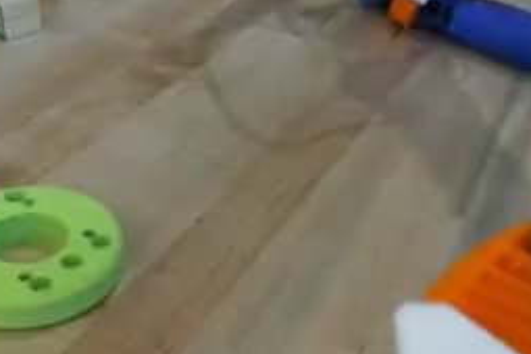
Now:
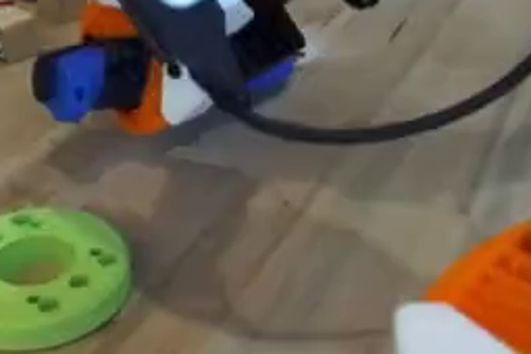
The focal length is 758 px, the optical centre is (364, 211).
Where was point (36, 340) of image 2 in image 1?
[25, 319]
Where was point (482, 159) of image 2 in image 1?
[478, 162]
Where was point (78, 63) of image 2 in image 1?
moved
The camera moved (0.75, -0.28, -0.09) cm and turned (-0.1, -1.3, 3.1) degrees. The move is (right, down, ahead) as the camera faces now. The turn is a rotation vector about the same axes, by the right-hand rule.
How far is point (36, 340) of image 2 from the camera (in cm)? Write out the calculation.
In image 1: (25, 319)
Lens distortion: small
Corrected for the turn = (25, 319) rotated by (0.1, 1.3, -3.1) degrees = (52, 334)
Disparity in x = 52 - 36 = 16 px
Pixels from centre = 52 - 364 = -312 px
Depth = (focal length * move right - pixels from centre * move ahead) / disparity = (758 * 0.75 - (-312) * (-0.09)) / 16 = (568.5 - 28.08) / 16 = 540.42 / 16 = 33.8 cm
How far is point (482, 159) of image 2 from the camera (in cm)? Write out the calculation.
In image 1: (478, 162)
Lens distortion: small
Corrected for the turn = (478, 162) rotated by (0.1, 1.3, -3.1) degrees = (493, 154)
Disparity in x = 493 - 482 = 11 px
Pixels from centre = 493 - 364 = 129 px
Depth = (focal length * move right - pixels from centre * move ahead) / disparity = (758 * 0.75 - 129 * (-0.09)) / 11 = (568.5 - (-11.61)) / 11 = 580.11 / 11 = 52.7 cm
